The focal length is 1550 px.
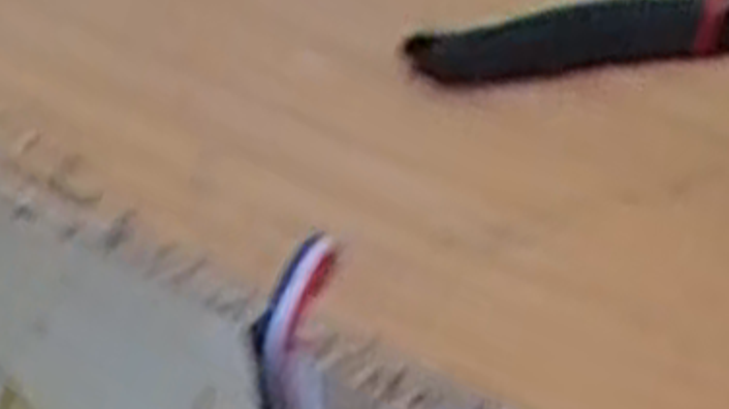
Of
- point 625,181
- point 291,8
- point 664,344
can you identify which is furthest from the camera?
point 291,8

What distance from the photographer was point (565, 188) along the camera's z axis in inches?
16.06

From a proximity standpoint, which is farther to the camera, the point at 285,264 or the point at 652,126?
the point at 652,126

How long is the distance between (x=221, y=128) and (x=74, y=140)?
38mm

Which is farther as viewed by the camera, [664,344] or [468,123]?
[468,123]

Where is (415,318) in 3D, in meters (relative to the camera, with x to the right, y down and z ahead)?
(0.012, 0.027, 0.374)

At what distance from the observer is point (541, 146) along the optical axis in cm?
42.0

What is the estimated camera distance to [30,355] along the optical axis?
933mm

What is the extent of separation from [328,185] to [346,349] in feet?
0.190

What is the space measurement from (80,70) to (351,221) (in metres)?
0.093

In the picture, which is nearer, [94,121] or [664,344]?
[664,344]

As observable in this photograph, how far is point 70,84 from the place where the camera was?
431 mm

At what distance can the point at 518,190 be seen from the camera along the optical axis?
0.405 m

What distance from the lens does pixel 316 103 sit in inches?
17.15

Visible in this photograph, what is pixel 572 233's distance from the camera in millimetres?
398

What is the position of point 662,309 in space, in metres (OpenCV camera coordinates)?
(0.074, 0.026, 0.381)

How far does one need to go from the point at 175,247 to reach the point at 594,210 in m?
0.107

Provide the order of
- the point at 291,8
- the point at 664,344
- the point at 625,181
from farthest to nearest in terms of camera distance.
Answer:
the point at 291,8 → the point at 625,181 → the point at 664,344

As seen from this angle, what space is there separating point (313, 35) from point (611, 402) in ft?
0.505

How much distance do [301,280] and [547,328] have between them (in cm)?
6.0

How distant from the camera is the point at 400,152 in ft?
1.387

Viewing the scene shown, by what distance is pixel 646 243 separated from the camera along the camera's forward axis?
399 mm

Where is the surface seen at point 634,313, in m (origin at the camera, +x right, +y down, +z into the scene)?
(0.067, 0.027, 0.380)
